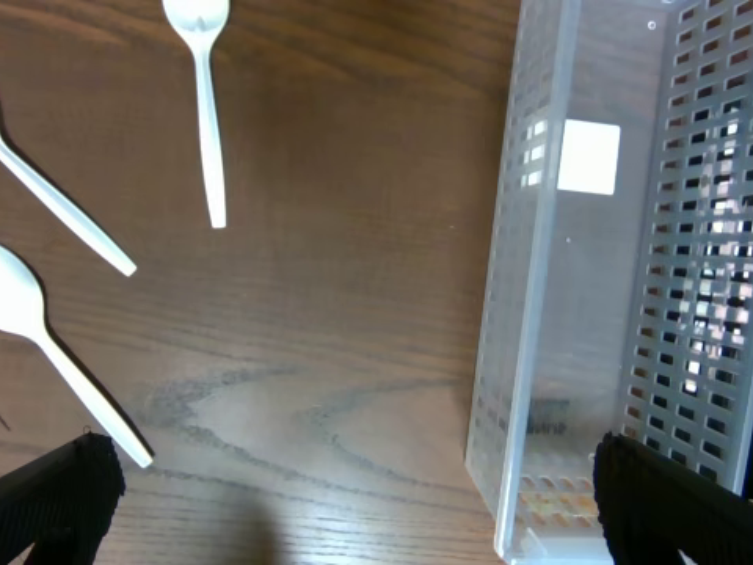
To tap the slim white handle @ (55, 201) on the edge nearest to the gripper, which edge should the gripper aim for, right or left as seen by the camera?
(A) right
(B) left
(A)
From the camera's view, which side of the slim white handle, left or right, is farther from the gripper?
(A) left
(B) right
(A)
